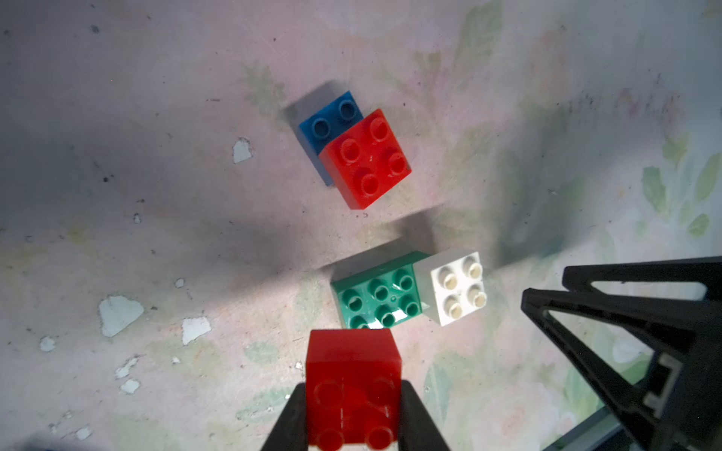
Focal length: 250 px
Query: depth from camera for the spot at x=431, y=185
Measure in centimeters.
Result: The depth is 16.5 cm.
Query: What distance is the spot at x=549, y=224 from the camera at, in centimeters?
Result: 20.0 cm or so.
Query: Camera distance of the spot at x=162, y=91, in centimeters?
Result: 12.0 cm, roughly.
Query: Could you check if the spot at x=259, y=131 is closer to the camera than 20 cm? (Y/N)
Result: Y
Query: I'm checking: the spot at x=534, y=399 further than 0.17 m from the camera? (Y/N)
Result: Y
